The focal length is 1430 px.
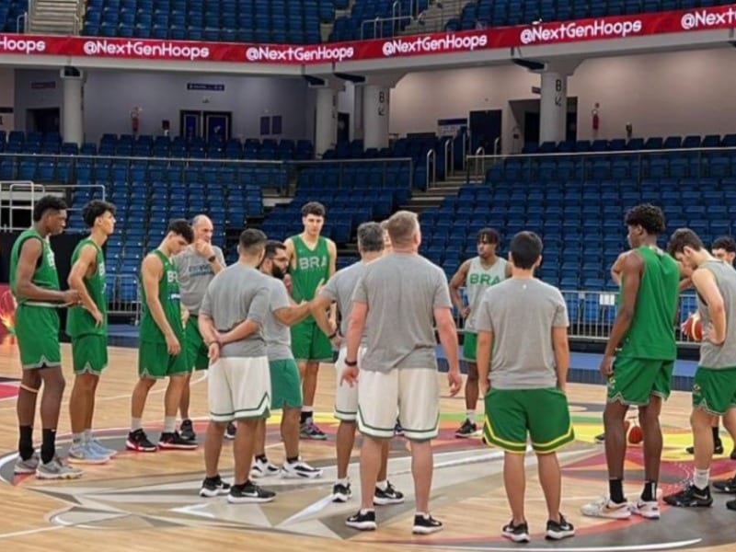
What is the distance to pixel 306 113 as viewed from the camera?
1552 inches

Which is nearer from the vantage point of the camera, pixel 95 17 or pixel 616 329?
pixel 616 329

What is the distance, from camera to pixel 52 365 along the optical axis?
1043 cm

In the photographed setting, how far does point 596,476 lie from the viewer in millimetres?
10831

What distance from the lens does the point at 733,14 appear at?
27.4 m

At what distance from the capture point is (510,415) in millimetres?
8303

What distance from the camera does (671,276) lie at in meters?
9.16

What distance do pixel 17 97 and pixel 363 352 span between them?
31384mm

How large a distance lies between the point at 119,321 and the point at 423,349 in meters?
19.2

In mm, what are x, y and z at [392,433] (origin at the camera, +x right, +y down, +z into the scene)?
(149, 964, 8718)

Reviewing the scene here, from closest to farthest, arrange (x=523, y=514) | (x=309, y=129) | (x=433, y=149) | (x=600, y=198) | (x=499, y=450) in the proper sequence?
(x=523, y=514) → (x=499, y=450) → (x=600, y=198) → (x=433, y=149) → (x=309, y=129)

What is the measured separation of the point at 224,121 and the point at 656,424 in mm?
30799

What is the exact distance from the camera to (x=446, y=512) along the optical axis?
9.26 m

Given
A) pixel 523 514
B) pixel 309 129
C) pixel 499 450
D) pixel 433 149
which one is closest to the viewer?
pixel 523 514

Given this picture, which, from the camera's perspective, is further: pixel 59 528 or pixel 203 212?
pixel 203 212

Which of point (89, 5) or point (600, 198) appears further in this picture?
point (89, 5)

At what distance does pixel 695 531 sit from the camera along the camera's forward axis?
873cm

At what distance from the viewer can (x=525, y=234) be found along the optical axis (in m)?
8.44

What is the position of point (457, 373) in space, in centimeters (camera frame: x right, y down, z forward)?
(54, 58, 856)

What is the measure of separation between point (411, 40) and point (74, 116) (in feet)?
27.3

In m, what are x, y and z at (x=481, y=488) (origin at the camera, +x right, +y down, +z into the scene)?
(0.81, 1.51, 10.17)

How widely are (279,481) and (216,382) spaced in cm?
117

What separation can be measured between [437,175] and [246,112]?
8.63 meters
